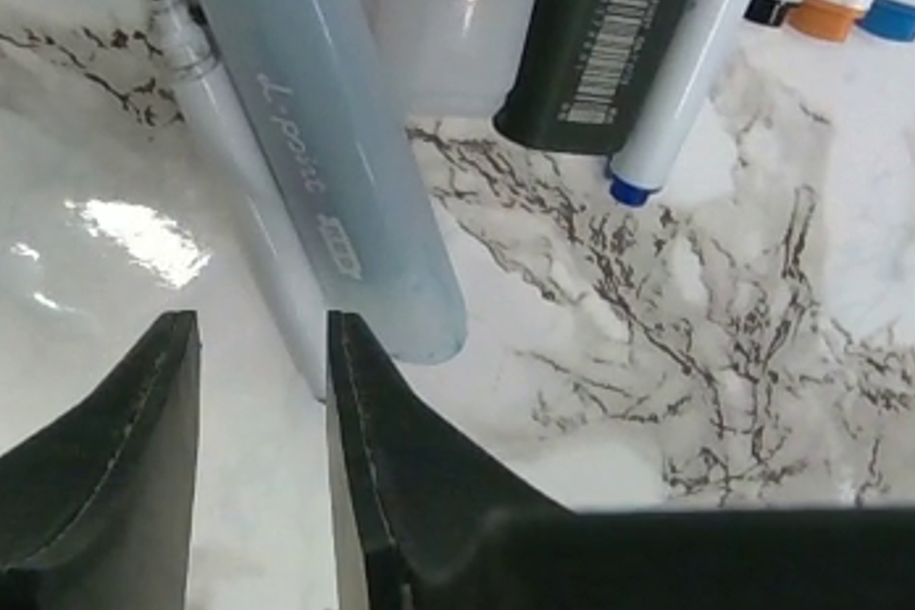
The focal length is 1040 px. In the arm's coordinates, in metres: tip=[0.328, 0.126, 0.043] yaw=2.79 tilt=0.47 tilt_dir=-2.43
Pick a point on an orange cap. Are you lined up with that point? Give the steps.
Orange cap: pixel (826, 22)
Where the gripper would land: (226, 240)
Error right in the picture ≈ 0.100 m
Error up in the picture ≈ 0.032 m
Picture right, in the arm's axes = (cos(yaw), sin(yaw)) = (cos(2.79), sin(2.79)) = (-0.939, 0.344)
Picture up, in the arm's axes = (-sin(yaw), cos(yaw)) = (-0.344, -0.939)
Move = error right × picture right + error up × picture up = 0.100 × (-0.939, 0.344) + 0.032 × (-0.344, -0.939) = (-0.105, 0.004) m
New position = tip + move = (0.328, 0.126) + (-0.105, 0.004) = (0.223, 0.130) m
Distance to move = √((-0.105)² + 0.004²) = 0.105 m
Lined up (within 0.02 m)? 0.105 ≥ 0.02, so no
